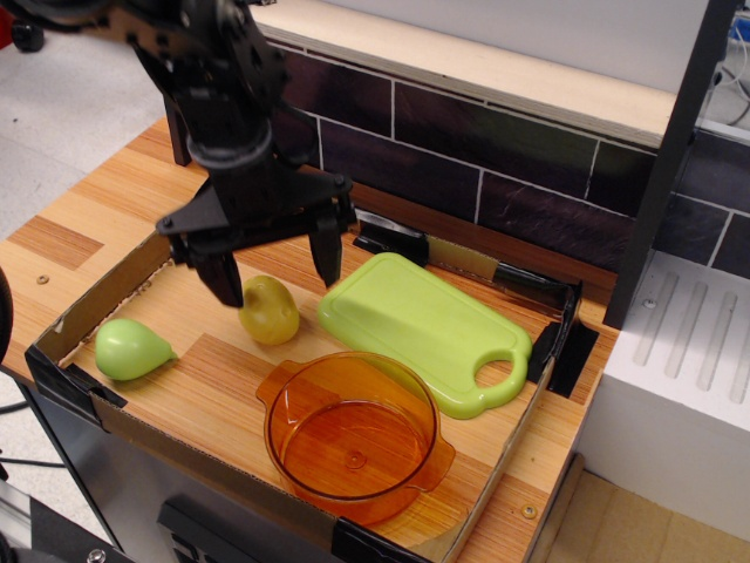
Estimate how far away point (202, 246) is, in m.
0.38
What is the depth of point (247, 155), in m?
0.33
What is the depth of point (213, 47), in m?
0.29
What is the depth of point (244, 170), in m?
0.34
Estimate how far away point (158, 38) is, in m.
0.26
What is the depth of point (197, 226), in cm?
36.8
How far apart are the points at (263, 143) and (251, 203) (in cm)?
3.9
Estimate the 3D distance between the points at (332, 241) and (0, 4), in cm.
19.9
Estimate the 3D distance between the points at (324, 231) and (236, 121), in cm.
8.7
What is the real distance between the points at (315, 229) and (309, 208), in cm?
1.2
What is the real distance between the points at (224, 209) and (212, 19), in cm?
10.3
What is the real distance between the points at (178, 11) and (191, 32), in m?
0.01
